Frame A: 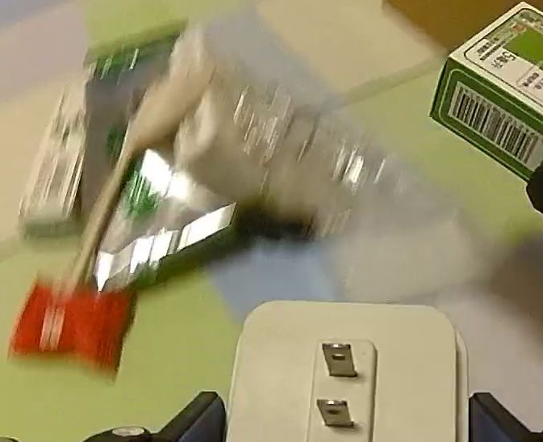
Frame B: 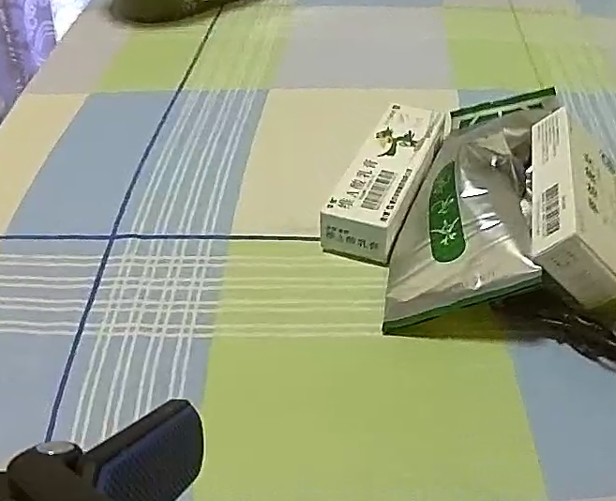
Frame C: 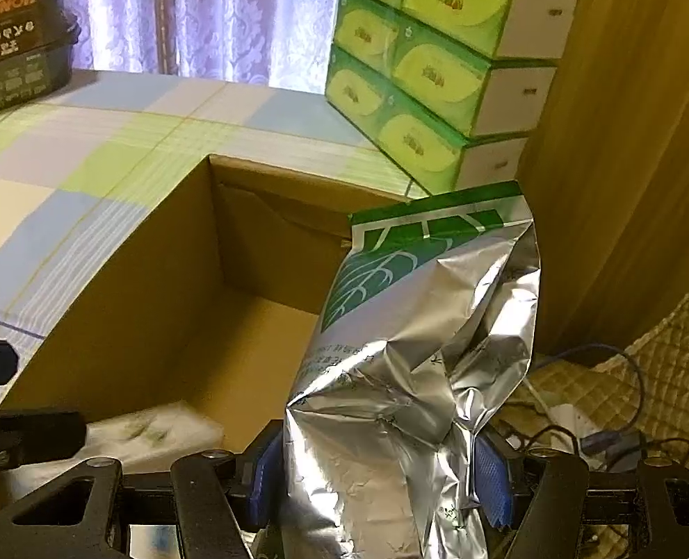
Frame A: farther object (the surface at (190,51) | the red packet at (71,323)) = the surface at (190,51)
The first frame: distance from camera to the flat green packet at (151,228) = 32.5 centimetres
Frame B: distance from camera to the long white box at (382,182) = 39.3 centimetres
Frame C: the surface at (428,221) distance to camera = 14.5 centimetres
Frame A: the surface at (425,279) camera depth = 31.1 centimetres
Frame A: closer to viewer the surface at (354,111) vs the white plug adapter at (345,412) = the white plug adapter at (345,412)
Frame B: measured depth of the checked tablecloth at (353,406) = 31.1 centimetres
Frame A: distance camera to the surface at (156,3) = 57.2 centimetres
